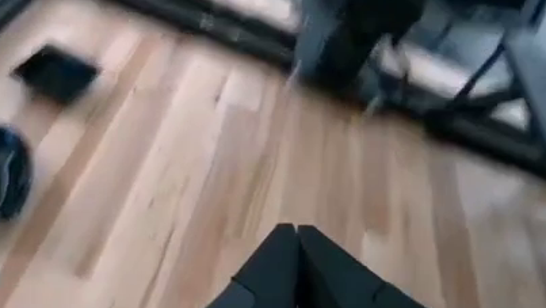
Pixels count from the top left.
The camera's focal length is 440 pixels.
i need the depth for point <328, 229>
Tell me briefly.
It's about 42.4 centimetres away.
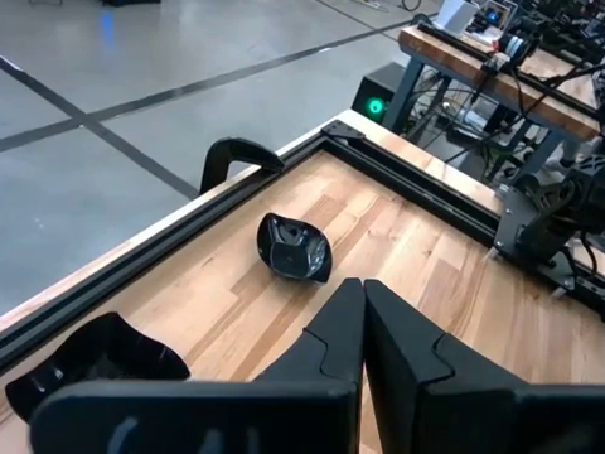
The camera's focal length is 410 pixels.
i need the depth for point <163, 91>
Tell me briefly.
It's about 235.0 centimetres away.
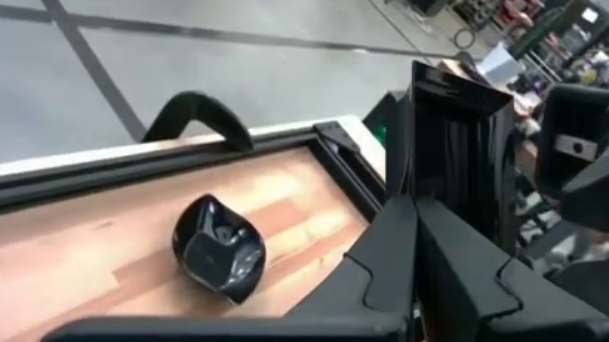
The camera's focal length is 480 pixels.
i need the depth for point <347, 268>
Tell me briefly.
It's about 7.1 centimetres away.
